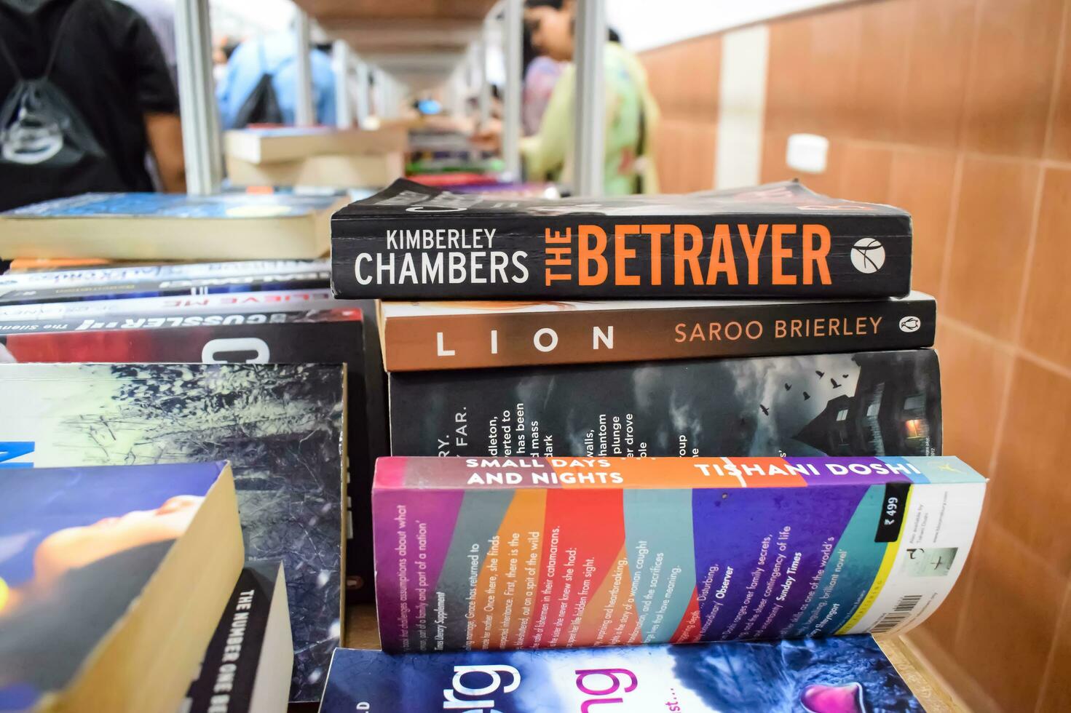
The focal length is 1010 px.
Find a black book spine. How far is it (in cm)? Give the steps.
Pixel: (622, 256)
Edges: (331, 260), (909, 256)
Size in pixels = √((909 - 331)² + (260 - 256)²) = 578 px
Actual size ≈ 20.3 cm
Distance = focal length × actual size / size in pixels = 1010 × 20.3 / 578 = 35.5 cm
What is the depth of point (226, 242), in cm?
47.5
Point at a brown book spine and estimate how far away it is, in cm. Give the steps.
Pixel: (654, 331)
Edges: (384, 344), (932, 322)
Size in pixels = √((932 - 384)² + (344 - 322)²) = 548 px
Actual size ≈ 19.0 cm
Distance = focal length × actual size / size in pixels = 1010 × 19.0 / 548 = 35.0 cm
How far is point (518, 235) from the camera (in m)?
0.35
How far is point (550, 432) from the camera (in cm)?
35.2
